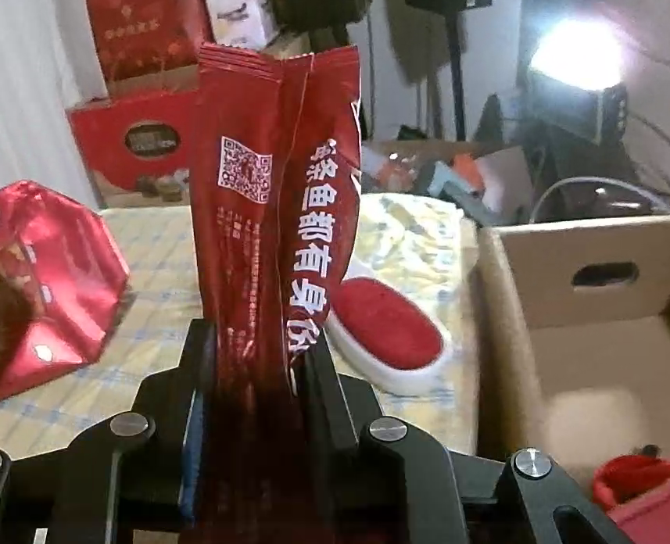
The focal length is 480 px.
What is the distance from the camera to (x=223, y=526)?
0.09 metres

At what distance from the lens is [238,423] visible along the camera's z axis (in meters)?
0.10

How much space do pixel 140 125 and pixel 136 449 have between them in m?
0.83

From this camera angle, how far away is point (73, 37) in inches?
29.24

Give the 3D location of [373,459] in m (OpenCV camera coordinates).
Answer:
(0.008, 0.033, 0.080)

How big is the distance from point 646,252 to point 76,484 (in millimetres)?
434

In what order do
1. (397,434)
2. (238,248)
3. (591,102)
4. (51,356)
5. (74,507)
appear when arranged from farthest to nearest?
(591,102) > (51,356) > (238,248) > (397,434) > (74,507)

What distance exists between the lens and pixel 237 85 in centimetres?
14.5

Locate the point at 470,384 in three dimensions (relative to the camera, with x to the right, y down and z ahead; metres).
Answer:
(0.086, 0.071, 0.288)

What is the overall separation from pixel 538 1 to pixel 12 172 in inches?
43.97

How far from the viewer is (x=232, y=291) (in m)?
0.12

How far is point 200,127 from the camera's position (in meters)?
0.14

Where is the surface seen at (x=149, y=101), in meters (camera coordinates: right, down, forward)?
(-0.318, -0.295, 0.752)

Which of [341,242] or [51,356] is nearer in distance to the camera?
[341,242]

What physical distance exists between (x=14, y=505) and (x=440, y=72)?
1214 millimetres

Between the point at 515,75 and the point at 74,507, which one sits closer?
the point at 74,507

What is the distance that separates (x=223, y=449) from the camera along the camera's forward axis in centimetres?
9.9

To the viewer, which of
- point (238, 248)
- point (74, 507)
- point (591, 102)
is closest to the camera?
point (74, 507)

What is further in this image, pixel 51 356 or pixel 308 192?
pixel 51 356

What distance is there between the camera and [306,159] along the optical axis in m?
0.14

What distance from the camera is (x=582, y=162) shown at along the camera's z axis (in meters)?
0.56

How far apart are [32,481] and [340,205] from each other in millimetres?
101

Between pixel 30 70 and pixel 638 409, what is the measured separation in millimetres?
906
